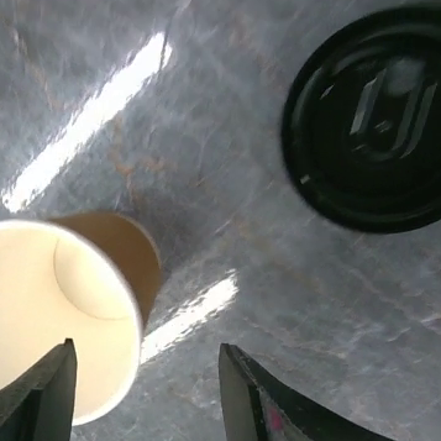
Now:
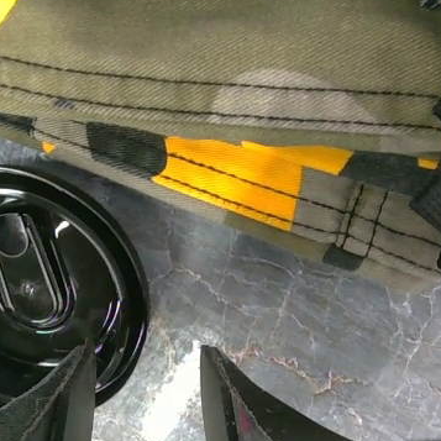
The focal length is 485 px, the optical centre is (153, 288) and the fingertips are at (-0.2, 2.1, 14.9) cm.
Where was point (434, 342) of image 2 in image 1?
out of view
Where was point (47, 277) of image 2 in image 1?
[404, 120]
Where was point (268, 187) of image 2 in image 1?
out of view
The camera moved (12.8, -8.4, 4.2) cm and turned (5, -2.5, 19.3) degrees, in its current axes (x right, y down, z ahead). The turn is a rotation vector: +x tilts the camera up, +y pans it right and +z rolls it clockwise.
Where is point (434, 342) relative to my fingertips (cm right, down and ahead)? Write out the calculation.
Same point in image 1: out of view, so can't triangulate
Depth by eye ~ 15.8 cm
Right of the camera ~ 9.3 cm
Down from the camera ~ 1.8 cm
From the fingertips = (right, down, depth) - fingertips = (9.3, 1.8, 15.8) - (-0.2, 2.1, 14.9) = (9.5, -0.3, 0.9) cm
Is that point where the fingertips would close? no
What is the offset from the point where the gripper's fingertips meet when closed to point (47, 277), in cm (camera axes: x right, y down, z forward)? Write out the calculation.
Same point in image 1: (404, 120)
Lens distortion: small
Without the rotation = (404, 120) rotated by (-5, 2.5, -19.3) degrees = (360, 87)
Shift in x = 360 - 47 = 313 px
Pixels from centre = 360 - 153 = 207 px
Depth = (focal length * move right - pixels from centre * move ahead) / shift = (485 * 12.8 - 207 * 4.2) / 313 = (6208 - 869.4) / 313 = 5338.6 / 313 = 17.1 cm
Right of the camera = (x - centre x) * depth / focal length = (47 - 153) * 17.1 / 485 = -3.7 cm
Down from the camera = (y - centre y) * depth / focal length = (277 - 288) * 17.1 / 485 = -0.4 cm
From the fingertips = (right, down, depth) - fingertips = (-3.7, -0.4, 17.1) - (-0.2, 2.1, 14.9) = (-3.5, -2.5, 2.2) cm
Is that point where the fingertips would close? no
